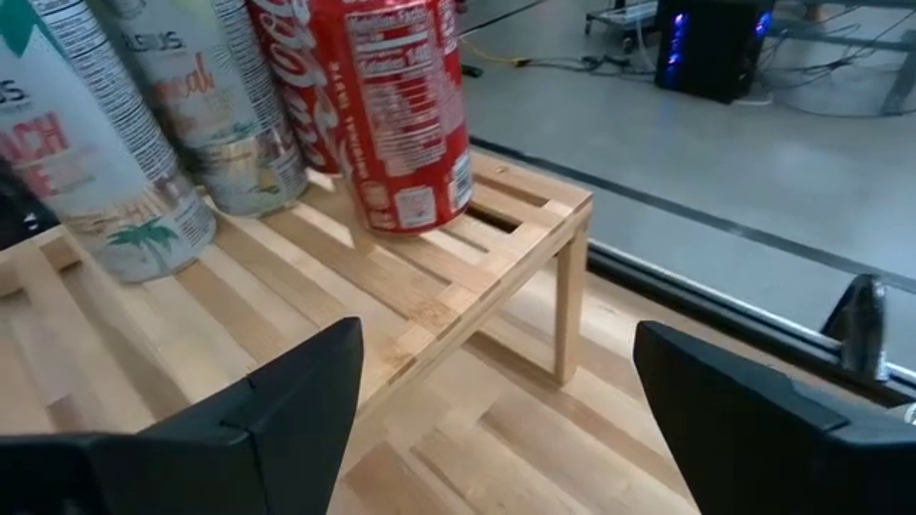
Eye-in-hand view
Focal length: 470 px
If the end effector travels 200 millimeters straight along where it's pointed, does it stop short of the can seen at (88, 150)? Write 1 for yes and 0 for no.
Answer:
0
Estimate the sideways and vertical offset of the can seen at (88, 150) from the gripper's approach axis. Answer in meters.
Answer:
It's 0.162 meters left and 0.031 meters up in the gripper's frame.
